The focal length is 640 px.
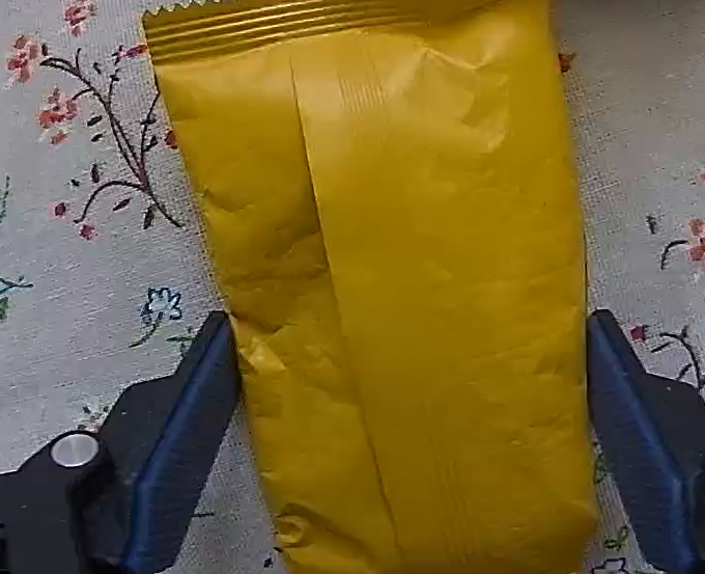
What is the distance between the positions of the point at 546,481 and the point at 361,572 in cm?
4.0

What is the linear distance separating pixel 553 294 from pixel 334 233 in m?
0.038

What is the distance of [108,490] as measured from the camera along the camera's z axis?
80 mm

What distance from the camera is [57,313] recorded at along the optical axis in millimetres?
128

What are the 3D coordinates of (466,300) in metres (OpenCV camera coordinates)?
(0.018, 0.002, 0.104)

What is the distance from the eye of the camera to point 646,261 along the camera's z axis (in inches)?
4.61

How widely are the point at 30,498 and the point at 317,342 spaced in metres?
0.056

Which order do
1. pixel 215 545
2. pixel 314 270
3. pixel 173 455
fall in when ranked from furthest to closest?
pixel 215 545 > pixel 314 270 > pixel 173 455

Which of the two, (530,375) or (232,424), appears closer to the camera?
(530,375)

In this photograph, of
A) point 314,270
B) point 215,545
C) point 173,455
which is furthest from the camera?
point 215,545

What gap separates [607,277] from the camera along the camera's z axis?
118 millimetres

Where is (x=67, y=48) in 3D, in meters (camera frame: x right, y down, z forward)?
(-0.064, -0.049, 0.124)

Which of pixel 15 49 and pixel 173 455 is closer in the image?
pixel 173 455

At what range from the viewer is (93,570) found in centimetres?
6.7

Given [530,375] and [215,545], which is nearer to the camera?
[530,375]

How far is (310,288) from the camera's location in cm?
10.9

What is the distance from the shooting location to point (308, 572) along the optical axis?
0.120 metres

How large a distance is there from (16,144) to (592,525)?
14.4cm

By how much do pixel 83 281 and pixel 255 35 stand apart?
63mm

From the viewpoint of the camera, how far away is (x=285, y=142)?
103 millimetres

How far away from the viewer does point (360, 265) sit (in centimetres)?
10.4

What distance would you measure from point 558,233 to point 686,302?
3.7cm

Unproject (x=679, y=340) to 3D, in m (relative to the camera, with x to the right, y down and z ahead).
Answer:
(0.065, 0.013, 0.117)
